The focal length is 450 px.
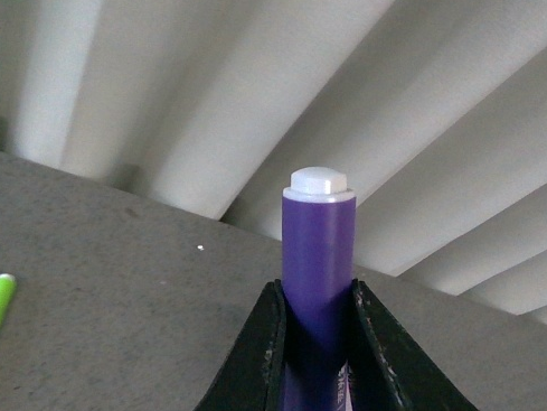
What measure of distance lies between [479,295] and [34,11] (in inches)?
29.21

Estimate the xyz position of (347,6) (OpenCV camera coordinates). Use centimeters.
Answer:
(5.4, -14.6, 32.7)

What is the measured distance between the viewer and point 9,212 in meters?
0.41

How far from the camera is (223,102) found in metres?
0.42

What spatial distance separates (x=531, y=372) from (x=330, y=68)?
0.63 meters

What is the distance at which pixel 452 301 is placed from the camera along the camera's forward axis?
0.71 metres

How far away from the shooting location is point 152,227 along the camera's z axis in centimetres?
48.9

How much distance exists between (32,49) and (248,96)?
19.0 cm

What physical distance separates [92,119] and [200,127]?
0.335 ft

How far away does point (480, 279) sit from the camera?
0.67m

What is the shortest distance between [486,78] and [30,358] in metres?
0.44

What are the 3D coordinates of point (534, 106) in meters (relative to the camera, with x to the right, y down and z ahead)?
(0.265, -0.100, 0.451)

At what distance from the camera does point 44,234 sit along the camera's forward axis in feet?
1.37

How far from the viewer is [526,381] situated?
68.6 centimetres

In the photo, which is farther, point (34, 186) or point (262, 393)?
point (34, 186)

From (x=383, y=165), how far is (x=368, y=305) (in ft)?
1.29

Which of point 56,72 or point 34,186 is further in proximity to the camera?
point 34,186

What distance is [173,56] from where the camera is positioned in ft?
1.27

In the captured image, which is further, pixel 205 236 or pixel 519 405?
pixel 519 405

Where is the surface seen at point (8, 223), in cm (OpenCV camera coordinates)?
(-24.4, 1.6, 40.5)

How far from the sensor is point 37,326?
1.204ft

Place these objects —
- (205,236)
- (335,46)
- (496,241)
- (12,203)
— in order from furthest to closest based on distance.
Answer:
(496,241) > (205,236) > (12,203) > (335,46)

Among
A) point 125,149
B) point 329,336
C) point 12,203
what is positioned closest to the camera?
point 329,336
